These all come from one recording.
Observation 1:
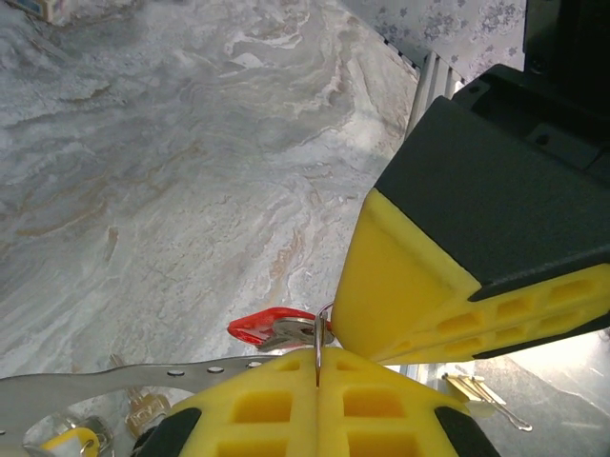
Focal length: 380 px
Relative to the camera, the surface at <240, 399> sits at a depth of seven centimetres.
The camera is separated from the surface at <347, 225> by thirty-six centimetres.
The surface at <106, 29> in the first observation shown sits thirty-one centimetres from the camera.
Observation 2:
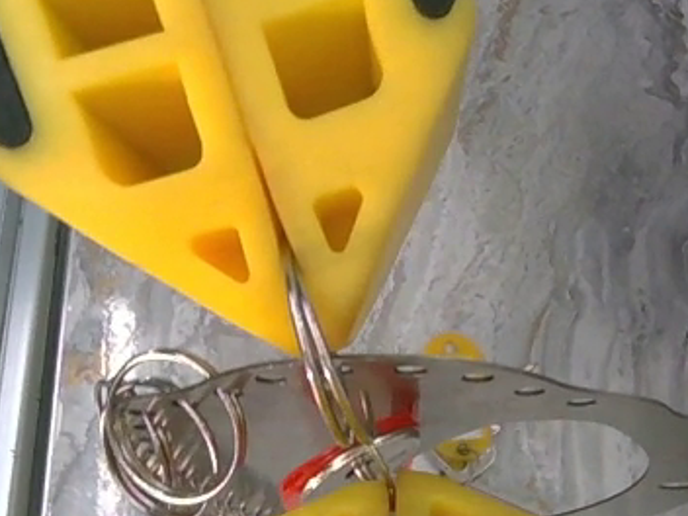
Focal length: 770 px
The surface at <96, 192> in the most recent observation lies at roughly eight centimetres from the camera.
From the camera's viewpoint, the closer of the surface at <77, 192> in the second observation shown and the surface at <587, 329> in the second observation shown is the surface at <77, 192> in the second observation shown.
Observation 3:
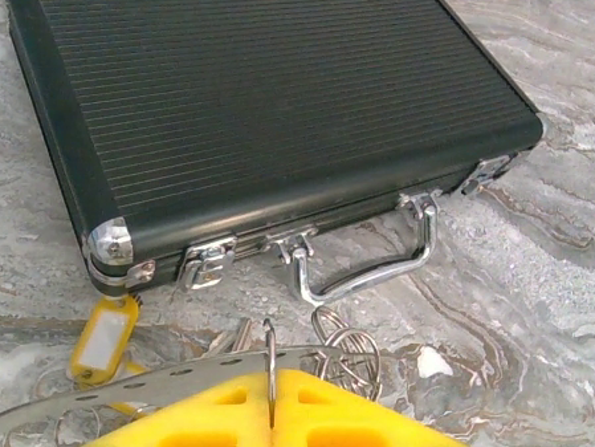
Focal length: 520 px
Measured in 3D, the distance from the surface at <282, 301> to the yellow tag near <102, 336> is ten centimetres.
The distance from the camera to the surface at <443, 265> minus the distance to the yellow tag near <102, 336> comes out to ten centimetres.
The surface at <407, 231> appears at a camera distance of thirty-five centimetres.
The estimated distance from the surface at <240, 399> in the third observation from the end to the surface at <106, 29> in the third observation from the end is thirty-four centimetres.
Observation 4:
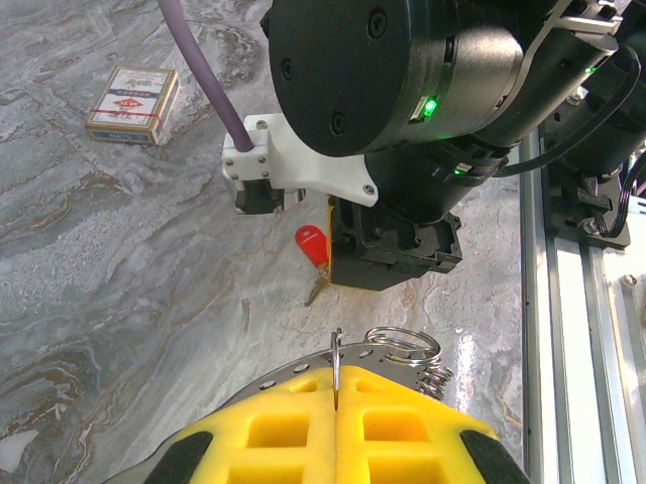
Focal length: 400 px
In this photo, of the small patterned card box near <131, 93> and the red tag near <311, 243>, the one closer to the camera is the red tag.
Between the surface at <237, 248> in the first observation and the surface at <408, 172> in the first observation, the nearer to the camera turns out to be the surface at <408, 172> in the first observation.
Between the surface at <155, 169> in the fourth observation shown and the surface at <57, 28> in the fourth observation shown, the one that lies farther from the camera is the surface at <57, 28> in the fourth observation shown.
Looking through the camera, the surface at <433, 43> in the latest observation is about nine centimetres away.
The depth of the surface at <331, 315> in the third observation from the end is eight centimetres.
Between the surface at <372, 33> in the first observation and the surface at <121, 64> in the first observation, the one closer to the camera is the surface at <121, 64> in the first observation.
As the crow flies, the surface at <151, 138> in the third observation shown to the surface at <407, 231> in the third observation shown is eighteen centimetres.
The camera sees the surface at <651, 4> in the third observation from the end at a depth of thirty-six centimetres.
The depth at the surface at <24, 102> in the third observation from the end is seven centimetres.
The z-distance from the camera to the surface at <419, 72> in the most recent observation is nine centimetres.
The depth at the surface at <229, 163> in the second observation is eight centimetres.
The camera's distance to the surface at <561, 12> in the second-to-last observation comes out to fifty-eight centimetres.
